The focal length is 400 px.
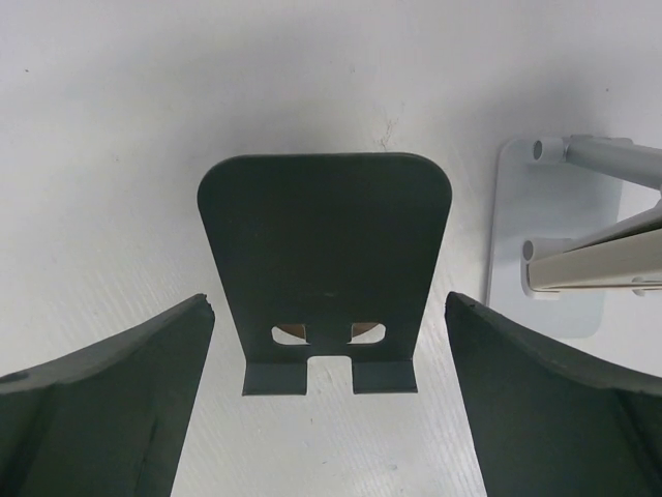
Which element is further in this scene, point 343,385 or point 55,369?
point 343,385

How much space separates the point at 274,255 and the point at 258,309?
2.6cm

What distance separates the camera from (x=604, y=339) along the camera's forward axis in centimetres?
23.4

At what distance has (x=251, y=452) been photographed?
0.245m

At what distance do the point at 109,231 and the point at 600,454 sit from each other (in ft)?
0.733

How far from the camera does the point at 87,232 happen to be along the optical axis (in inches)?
8.35

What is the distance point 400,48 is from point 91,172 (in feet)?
0.551

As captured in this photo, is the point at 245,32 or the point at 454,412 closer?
the point at 245,32

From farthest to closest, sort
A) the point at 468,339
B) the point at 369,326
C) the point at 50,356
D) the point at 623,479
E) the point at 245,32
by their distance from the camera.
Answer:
1. the point at 50,356
2. the point at 245,32
3. the point at 369,326
4. the point at 468,339
5. the point at 623,479

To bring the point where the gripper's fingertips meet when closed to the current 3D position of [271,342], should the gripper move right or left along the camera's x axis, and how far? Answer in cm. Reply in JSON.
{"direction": "left", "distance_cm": 2.2}

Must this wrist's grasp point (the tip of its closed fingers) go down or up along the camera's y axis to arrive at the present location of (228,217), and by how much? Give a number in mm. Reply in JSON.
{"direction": "up", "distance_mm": 28}

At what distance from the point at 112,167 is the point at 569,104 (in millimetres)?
236

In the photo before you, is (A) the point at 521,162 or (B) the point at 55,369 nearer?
(B) the point at 55,369

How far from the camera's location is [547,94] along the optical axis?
0.664 ft

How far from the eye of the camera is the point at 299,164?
4.06 inches

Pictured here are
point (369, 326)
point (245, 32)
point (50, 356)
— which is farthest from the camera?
point (50, 356)

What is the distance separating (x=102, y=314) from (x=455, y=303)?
0.190m

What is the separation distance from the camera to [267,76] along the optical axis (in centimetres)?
19.7

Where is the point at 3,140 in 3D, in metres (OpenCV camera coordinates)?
(-0.165, -0.057, 0.201)

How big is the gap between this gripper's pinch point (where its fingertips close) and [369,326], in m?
0.019

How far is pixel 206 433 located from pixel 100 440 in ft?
0.585

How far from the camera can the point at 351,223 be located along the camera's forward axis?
11.6cm

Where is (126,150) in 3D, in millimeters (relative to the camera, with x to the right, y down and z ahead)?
(-104, -52, 204)

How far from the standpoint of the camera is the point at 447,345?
23.2 cm

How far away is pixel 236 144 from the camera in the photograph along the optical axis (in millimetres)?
204

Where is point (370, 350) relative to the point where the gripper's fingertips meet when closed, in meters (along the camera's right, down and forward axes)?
(0.017, 0.020, 0.009)

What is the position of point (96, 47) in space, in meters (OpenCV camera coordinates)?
(-0.114, -0.100, 0.193)
